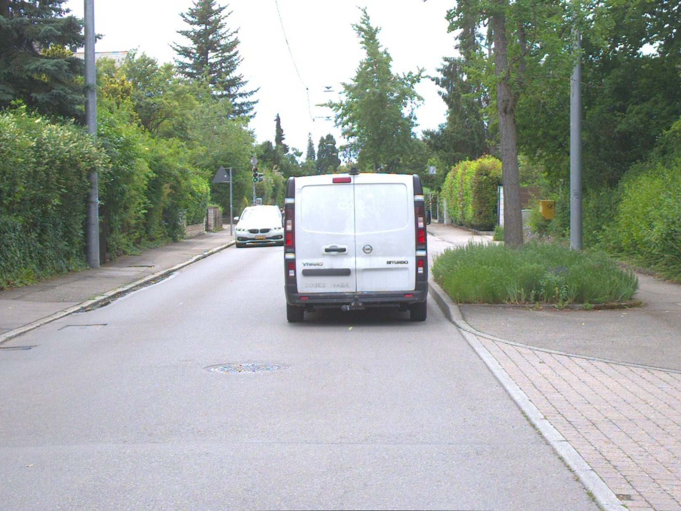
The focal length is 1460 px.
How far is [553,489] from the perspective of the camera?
829 cm

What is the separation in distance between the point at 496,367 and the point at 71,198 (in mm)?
16550

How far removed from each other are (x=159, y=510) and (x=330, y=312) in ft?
33.9

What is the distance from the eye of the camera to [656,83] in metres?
37.4

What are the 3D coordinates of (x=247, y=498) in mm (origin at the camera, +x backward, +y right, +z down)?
(-7874, -499, 1300)

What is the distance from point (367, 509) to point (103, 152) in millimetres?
25343

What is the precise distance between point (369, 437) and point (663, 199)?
19988 millimetres

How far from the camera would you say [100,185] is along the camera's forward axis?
34.4m

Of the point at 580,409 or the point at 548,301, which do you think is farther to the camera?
the point at 548,301

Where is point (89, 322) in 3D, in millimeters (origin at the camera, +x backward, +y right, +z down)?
(-20476, -3512, 929)

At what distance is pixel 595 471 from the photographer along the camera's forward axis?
8748 millimetres

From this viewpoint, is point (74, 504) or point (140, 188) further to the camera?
point (140, 188)

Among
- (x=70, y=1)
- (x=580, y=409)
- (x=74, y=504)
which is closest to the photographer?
(x=74, y=504)

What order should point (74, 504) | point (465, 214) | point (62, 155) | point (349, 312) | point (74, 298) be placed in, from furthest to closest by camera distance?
point (465, 214) > point (62, 155) > point (74, 298) > point (349, 312) > point (74, 504)

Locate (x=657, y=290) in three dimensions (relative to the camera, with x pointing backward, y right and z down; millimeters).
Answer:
(-24693, 5385, 590)

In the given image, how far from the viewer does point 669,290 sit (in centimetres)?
2470

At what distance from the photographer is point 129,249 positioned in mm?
40063

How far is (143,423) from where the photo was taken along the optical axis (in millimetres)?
10633

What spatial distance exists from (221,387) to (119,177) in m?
25.7

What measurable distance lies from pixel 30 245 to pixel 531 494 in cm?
2144

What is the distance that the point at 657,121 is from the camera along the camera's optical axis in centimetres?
3690

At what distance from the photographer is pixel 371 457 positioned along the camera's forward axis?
9201mm
